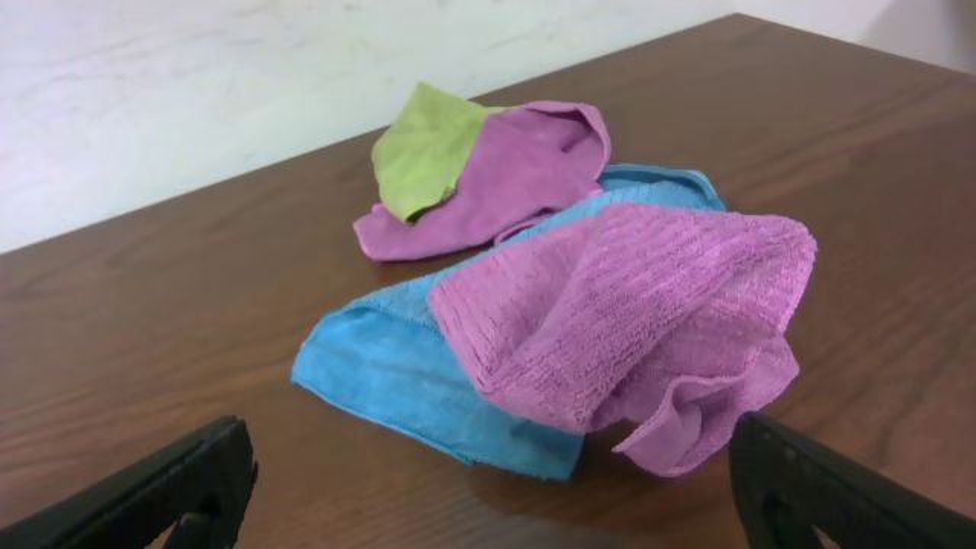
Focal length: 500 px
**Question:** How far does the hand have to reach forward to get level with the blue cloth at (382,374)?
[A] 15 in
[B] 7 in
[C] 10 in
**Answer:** [B]

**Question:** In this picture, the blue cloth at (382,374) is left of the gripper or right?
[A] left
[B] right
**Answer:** [A]

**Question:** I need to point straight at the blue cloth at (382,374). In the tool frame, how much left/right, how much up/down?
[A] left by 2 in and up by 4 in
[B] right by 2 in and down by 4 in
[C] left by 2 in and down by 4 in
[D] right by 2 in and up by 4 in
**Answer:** [C]

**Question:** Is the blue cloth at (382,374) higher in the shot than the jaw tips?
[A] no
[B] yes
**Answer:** [B]

